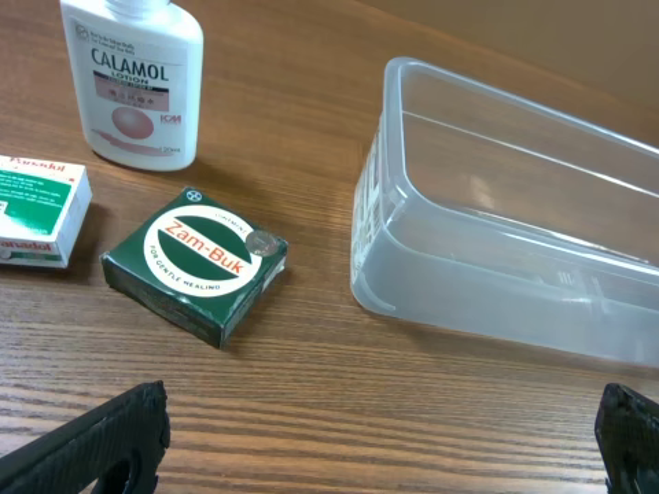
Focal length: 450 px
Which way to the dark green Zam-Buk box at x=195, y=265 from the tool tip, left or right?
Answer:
Going by the photo, left.
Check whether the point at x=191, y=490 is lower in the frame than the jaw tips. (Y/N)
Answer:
Y.
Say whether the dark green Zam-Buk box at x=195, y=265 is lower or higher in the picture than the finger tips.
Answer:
The dark green Zam-Buk box at x=195, y=265 is higher in the picture.
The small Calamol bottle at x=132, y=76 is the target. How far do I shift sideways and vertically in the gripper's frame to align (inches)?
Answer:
The in-plane displacement from the gripper axis to the small Calamol bottle at x=132, y=76 amounts to 5.0 inches left and 2.1 inches up.
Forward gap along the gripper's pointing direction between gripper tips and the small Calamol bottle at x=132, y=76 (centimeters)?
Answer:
Roughly 16.5 centimeters ahead of the tips.
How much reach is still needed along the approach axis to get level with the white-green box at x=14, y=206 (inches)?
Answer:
Looks like 4.5 inches.
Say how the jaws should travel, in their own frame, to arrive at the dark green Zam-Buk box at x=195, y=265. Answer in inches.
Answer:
Shift 3.6 inches left, 1.2 inches down and 4.7 inches forward.
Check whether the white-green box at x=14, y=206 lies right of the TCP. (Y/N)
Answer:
N
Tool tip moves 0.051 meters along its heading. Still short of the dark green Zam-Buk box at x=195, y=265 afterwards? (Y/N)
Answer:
Y
